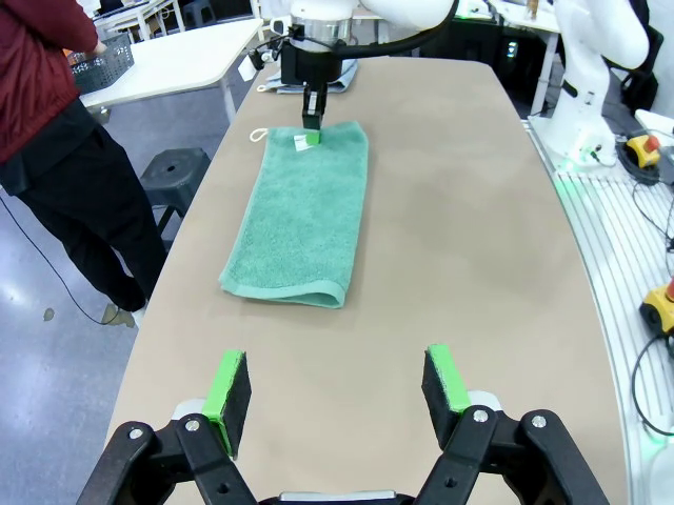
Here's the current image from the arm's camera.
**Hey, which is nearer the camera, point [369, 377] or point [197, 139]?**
point [369, 377]

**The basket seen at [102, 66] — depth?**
988 mm

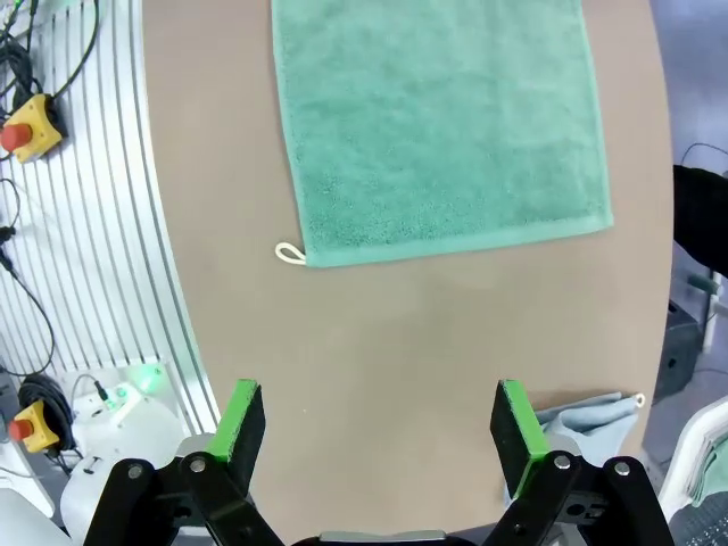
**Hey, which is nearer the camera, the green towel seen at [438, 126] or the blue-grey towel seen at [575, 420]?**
the green towel

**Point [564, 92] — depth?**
373 mm

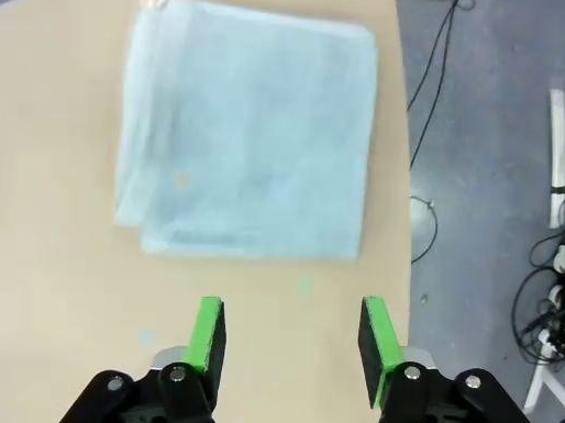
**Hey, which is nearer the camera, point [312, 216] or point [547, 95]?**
point [312, 216]

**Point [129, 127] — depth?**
263 mm

